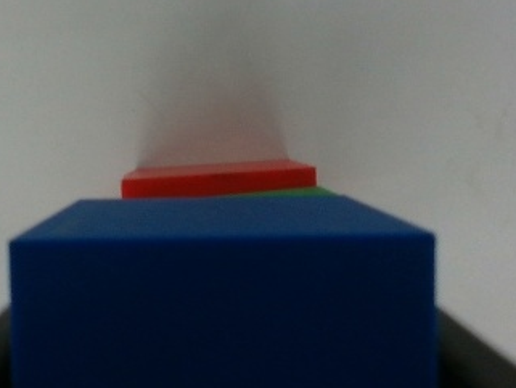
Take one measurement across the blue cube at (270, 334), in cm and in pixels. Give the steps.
Real size ≈ 6.8 cm
Opposite edges: (12, 334), (434, 334)
Apparent size = 434 - 12 = 422 px
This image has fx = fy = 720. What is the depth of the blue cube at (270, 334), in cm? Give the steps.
Distance from the camera = focal length · real size / apparent size = 720 · 6.8 / 422 = 11.6 cm
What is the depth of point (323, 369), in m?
0.112
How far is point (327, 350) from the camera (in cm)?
11.2
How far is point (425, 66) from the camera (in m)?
0.227
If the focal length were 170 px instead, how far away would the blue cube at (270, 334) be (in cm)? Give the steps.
Distance from the camera = focal length · real size / apparent size = 170 · 6.8 / 422 = 2.7 cm
